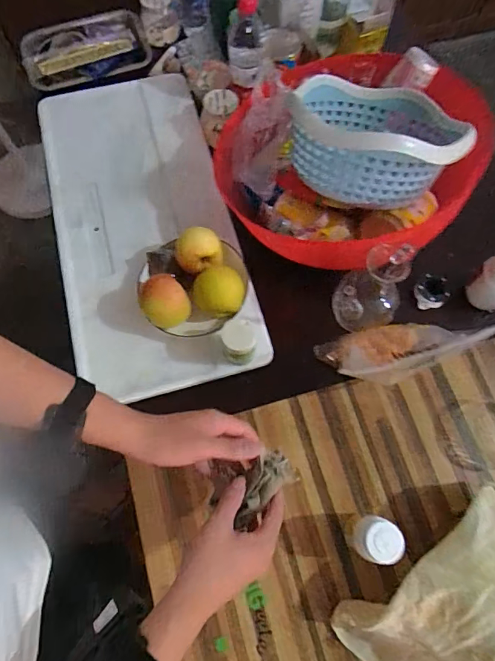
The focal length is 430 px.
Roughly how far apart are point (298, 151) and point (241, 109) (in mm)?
189

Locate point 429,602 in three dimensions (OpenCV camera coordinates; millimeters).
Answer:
(204, 304, 487)

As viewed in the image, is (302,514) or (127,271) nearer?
(302,514)

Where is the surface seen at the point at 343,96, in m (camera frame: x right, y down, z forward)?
(0.158, -0.383, 0.713)

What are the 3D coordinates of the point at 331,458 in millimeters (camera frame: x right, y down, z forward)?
(123, 188, 641)

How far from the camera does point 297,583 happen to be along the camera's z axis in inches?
22.73

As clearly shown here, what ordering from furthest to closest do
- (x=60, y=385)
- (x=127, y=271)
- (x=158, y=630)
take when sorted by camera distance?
(x=127, y=271), (x=60, y=385), (x=158, y=630)

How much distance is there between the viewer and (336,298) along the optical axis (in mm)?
671

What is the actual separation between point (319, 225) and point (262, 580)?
1.697ft

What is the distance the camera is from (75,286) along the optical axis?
2.364 ft

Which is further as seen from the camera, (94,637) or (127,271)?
(127,271)

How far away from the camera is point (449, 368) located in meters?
0.684

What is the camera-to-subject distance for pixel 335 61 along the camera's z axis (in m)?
0.754

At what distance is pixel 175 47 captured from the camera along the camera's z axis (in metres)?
0.942

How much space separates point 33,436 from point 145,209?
0.482 metres

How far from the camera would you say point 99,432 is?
0.420 meters

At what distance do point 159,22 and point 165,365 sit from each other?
0.757 metres

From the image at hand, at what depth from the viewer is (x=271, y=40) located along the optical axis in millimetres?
773

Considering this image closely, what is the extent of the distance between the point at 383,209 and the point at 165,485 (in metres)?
0.509

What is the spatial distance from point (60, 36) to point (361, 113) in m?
0.648

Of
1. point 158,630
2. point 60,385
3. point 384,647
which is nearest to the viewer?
point 158,630

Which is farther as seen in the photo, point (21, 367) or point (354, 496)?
point (354, 496)

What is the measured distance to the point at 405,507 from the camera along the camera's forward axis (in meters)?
0.612
